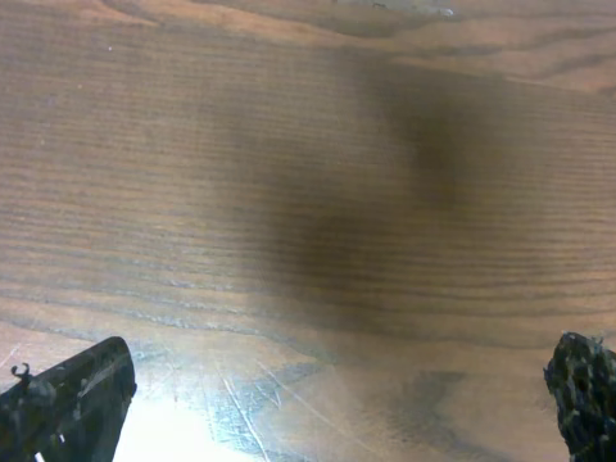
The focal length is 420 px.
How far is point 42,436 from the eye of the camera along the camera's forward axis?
6.9cm

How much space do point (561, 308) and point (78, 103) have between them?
0.29 meters

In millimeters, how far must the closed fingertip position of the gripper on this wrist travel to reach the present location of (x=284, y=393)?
128

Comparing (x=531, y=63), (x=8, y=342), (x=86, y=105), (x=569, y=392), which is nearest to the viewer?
(x=569, y=392)

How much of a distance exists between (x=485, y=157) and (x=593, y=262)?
9.0 cm

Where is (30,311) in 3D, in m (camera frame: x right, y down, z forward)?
(-0.135, 0.039, 0.210)

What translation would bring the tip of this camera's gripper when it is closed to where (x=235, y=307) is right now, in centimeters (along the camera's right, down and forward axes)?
(-4.3, 0.5, 12.3)

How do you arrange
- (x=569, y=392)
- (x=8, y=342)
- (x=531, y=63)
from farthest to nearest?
1. (x=531, y=63)
2. (x=8, y=342)
3. (x=569, y=392)

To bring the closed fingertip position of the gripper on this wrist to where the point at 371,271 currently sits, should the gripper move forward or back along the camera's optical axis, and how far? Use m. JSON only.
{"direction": "forward", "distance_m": 0.132}

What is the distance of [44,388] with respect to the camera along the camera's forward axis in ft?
0.24

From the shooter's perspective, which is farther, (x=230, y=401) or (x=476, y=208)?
(x=476, y=208)

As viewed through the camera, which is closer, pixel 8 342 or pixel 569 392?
pixel 569 392

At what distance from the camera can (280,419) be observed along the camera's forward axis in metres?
0.21

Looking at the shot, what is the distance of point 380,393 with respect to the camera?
0.21 m

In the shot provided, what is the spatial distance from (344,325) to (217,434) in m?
0.08

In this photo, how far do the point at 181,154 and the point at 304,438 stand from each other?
16.2cm

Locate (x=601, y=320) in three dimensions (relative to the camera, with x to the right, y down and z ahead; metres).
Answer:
(0.172, 0.052, 0.232)

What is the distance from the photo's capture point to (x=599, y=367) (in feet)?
0.25

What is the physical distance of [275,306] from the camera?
0.721 ft

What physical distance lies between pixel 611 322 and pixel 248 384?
8.28 inches

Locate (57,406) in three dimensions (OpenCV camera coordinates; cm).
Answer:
(-4.2, 2.9, 7.2)

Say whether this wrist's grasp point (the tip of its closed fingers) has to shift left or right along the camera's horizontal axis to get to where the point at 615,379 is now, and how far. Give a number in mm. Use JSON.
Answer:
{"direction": "right", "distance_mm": 49}

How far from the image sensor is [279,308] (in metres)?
0.22

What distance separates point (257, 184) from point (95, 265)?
0.301ft

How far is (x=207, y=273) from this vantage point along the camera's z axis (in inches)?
8.67

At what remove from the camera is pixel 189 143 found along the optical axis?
0.763 ft

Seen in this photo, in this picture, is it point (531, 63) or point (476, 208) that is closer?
point (476, 208)
